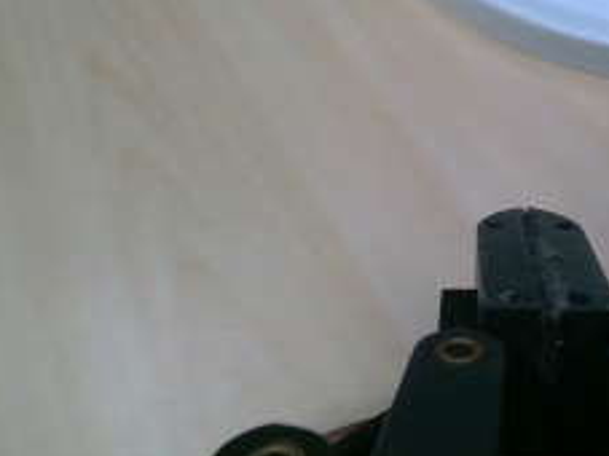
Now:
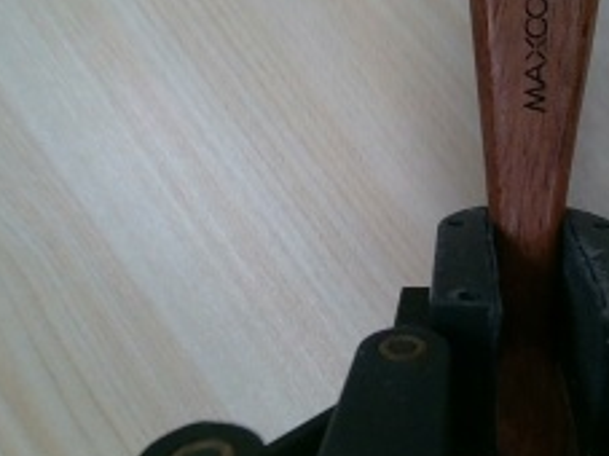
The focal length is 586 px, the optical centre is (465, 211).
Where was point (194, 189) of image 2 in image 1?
hidden
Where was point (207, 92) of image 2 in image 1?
hidden
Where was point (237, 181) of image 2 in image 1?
hidden
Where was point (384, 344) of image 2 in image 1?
on the gripper
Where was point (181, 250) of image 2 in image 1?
hidden
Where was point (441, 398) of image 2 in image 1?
on the gripper
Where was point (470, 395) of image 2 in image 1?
on the gripper
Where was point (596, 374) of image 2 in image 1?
on the gripper
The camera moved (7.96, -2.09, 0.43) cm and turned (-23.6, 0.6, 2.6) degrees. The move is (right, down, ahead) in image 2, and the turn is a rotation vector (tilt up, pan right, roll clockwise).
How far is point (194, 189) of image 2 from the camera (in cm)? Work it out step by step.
Match in image 1: hidden, so can't triangulate
Depth ≈ 13.6 cm
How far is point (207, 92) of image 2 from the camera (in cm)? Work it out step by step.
Match in image 1: hidden, so can't triangulate
Depth ≈ 13.7 cm
